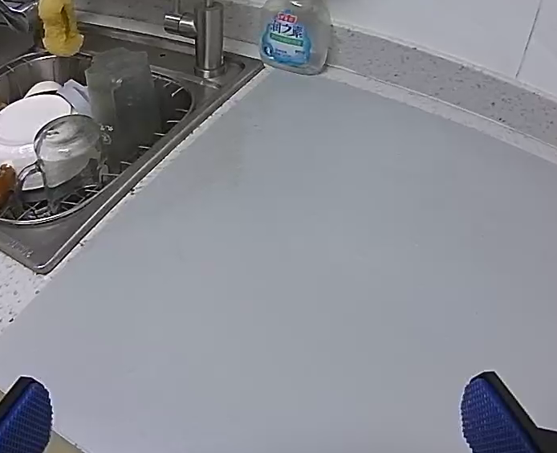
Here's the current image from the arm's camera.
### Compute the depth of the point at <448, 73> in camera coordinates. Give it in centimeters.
It's about 56.3 centimeters away.

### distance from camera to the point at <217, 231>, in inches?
I'd say 16.1 inches.

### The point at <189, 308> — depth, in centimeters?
Somewhere near 35.2 centimeters.

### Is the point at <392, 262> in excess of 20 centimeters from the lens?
yes

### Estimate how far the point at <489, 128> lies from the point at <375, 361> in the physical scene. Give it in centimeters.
Around 36.8 centimeters, point to point.

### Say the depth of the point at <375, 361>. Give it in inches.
Roughly 13.1 inches from the viewpoint.

